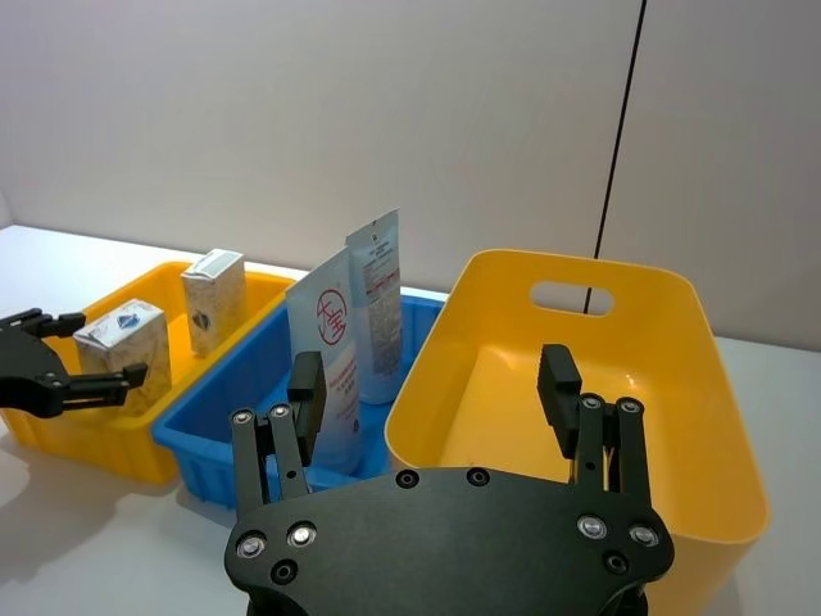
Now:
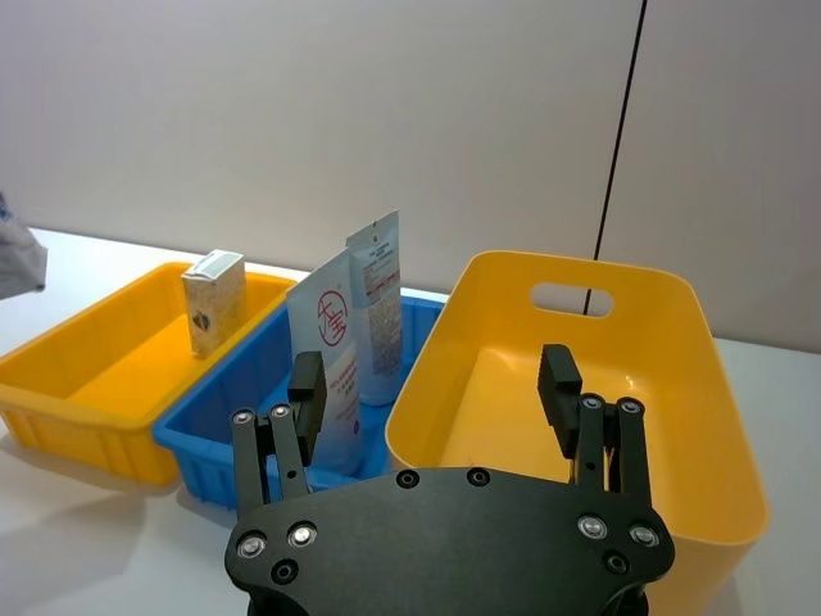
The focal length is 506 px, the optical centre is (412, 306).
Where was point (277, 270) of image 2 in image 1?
[276, 269]
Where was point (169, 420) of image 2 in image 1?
[169, 419]
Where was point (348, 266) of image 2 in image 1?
[347, 265]
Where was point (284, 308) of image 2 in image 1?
[283, 307]
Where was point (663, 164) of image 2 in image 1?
[663, 163]
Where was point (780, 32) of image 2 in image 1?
[780, 30]
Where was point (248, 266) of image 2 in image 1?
[247, 265]
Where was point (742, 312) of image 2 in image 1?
[742, 311]
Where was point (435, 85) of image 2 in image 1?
[435, 84]
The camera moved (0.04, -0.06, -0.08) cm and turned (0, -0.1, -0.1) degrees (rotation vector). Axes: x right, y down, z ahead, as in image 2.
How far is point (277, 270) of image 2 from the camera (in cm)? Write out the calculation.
In image 1: (276, 269)
Lens distortion: small
Corrected for the turn = (276, 269) rotated by (0, 0.1, 0.1) degrees = (277, 269)
Disparity in y = 269 - 270 = -1 px, too small to triangulate
Depth ≈ 72.6 cm
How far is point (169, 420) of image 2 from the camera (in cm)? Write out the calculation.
In image 1: (169, 419)
Lens distortion: small
Corrected for the turn = (169, 419) rotated by (0, 0.1, 0.1) degrees = (170, 418)
Disparity in y = 418 - 420 = -2 px, too small to triangulate
Depth ≈ 34.3 cm
